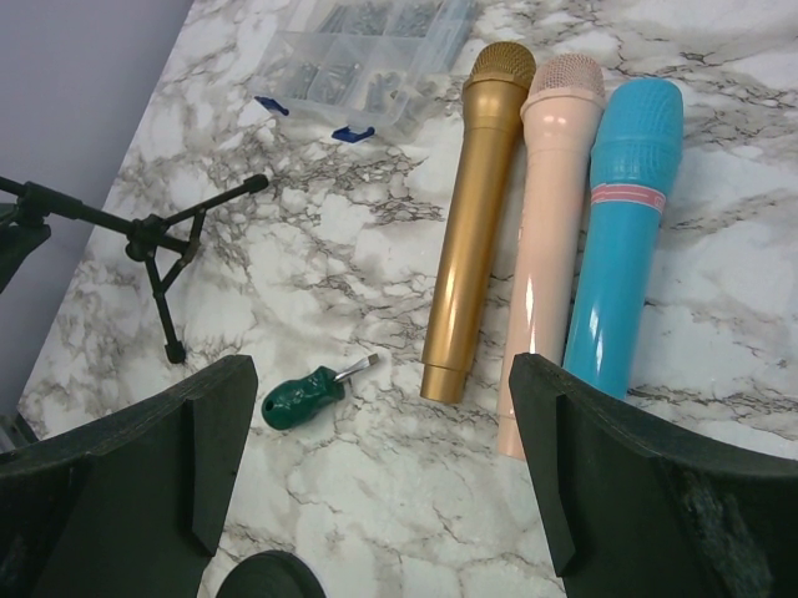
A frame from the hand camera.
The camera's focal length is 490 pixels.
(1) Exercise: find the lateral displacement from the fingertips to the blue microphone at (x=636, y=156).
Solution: Right 12.5 centimetres
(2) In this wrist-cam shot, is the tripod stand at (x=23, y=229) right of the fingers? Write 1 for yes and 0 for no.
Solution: 0
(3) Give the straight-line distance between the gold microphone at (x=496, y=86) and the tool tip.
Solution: Roughly 22.8 centimetres
